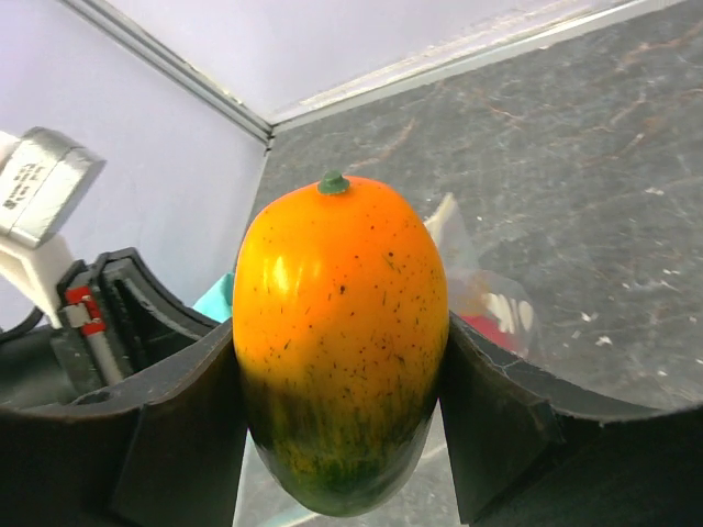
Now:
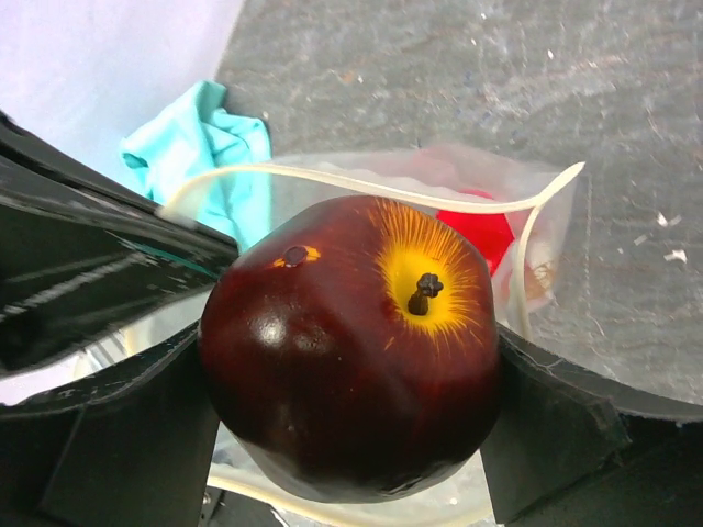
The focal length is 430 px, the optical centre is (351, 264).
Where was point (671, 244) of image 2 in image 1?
[597, 333]
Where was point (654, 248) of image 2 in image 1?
[587, 338]
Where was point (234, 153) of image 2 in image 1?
hidden
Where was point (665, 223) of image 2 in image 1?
[588, 319]
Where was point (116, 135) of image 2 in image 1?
hidden
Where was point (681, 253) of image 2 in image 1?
[606, 338]
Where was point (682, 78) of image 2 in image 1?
[566, 221]
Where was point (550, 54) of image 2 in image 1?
[479, 218]
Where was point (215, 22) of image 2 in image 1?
[230, 229]
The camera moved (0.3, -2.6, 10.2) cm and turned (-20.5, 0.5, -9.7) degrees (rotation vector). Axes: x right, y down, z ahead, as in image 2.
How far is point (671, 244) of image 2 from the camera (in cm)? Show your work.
Same point in image 1: (597, 333)
Lens distortion: small
Without the rotation = (597, 333) rotated by (20.5, -0.5, 9.7) degrees = (588, 218)
Parallax in x = 588 - 671 = -83 px
Pixels from centre = 588 - 351 = 237 px
Depth = (focal length × move right - pixels from centre × move ahead) / parallax = (430 × 0.3 - 237 × 10.2) / (-83) = (129 - 2417.4) / (-83) = -2288.4 / (-83) = 27.6 cm
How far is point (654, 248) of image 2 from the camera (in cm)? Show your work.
Same point in image 1: (587, 338)
Lens distortion: small
Without the rotation = (587, 338) rotated by (20.5, -0.5, 9.7) degrees = (577, 221)
Parallax in x = 577 - 654 = -77 px
Pixels from centre = 577 - 351 = 226 px
Depth = (focal length × move right - pixels from centre × move ahead) / parallax = (430 × 0.3 - 226 × 10.2) / (-77) = (129 - 2305.2) / (-77) = -2176.2 / (-77) = 28.3 cm
